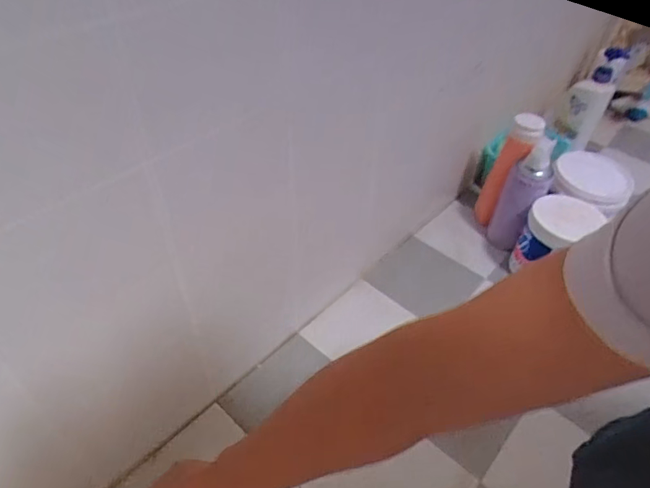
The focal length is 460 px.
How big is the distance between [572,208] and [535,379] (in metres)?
0.551

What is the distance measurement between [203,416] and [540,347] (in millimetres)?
439

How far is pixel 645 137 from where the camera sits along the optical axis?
3.801ft

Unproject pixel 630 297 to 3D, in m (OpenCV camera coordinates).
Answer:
(0.161, 0.028, 0.244)

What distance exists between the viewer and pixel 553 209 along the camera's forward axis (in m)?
0.755

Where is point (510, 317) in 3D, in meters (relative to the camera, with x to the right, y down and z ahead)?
(0.124, 0.049, 0.311)

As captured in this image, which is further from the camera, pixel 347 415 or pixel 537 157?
pixel 537 157

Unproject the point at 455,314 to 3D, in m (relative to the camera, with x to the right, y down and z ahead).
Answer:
(0.091, 0.050, 0.325)

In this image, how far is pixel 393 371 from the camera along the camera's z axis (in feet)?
1.082

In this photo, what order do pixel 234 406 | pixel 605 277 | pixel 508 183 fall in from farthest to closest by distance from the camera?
pixel 508 183
pixel 234 406
pixel 605 277

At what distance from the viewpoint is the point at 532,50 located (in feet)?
2.600

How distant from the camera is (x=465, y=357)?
1.032 feet

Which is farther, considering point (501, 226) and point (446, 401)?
point (501, 226)

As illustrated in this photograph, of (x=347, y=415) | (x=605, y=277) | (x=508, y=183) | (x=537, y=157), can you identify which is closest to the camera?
(x=605, y=277)

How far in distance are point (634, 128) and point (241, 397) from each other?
1173 millimetres

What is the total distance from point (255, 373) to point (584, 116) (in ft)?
2.836

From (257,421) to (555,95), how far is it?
1.000m

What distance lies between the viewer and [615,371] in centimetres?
28.5

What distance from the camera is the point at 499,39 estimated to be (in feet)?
2.185

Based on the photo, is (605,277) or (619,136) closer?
(605,277)

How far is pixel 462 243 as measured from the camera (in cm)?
85.8

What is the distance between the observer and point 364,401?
33.5 cm

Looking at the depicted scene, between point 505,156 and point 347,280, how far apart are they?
38.6 cm
